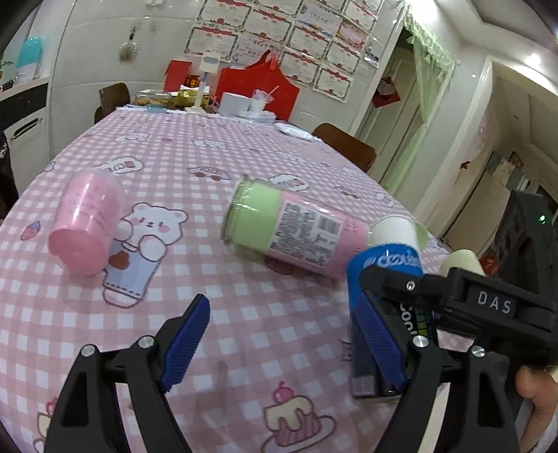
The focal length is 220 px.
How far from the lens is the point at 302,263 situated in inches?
7.80

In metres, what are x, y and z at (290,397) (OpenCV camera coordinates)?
(0.007, 0.112, 0.116)

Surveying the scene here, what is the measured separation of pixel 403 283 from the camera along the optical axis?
11.3cm

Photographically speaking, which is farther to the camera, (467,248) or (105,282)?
(467,248)

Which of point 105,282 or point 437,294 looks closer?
point 437,294

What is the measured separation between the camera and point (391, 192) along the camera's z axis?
7.053 feet

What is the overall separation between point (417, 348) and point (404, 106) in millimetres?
2472

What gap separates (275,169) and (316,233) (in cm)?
27.9

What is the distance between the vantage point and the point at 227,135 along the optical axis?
53.3 centimetres

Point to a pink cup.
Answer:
(86, 222)

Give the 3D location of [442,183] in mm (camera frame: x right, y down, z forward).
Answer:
(1611, -445, 1759)

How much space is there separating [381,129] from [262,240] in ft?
7.83

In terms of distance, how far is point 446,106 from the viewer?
4.920 feet

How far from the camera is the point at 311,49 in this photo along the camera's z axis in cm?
103.4

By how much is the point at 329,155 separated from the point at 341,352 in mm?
673

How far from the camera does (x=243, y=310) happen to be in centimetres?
16.4

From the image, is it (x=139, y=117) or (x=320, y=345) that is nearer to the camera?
(x=320, y=345)

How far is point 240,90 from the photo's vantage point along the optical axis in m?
0.94
